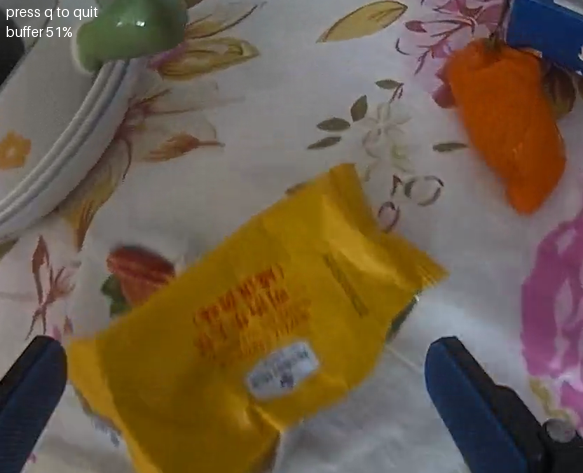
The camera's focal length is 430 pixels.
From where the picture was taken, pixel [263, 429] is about 4.7 in away.
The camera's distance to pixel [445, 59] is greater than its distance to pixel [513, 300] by 1.8 in.
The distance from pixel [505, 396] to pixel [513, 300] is 2.4 in.
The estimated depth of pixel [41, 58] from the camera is 5.3 in.
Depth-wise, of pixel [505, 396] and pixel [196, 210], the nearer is pixel [505, 396].
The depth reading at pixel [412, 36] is 7.5 in.
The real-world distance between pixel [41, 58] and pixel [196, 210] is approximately 3.5 in.
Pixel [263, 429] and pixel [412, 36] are 7.3 in apart.
